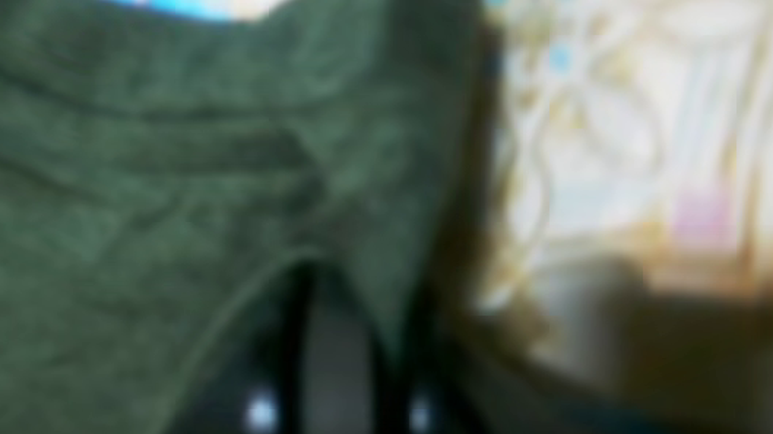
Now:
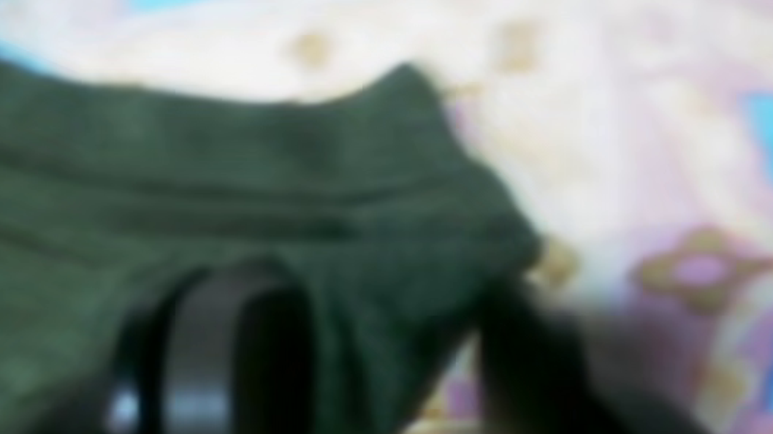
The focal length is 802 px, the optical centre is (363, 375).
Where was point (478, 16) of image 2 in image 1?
out of view
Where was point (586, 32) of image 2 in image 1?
out of view
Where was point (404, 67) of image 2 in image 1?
out of view
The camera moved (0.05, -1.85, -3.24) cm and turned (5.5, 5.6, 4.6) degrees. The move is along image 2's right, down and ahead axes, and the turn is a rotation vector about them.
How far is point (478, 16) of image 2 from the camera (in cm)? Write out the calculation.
In image 1: out of view, so can't triangulate
Depth by eye: about 12.5 cm
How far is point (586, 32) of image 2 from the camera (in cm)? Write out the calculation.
In image 1: out of view, so can't triangulate
Depth by eye: about 12.2 cm
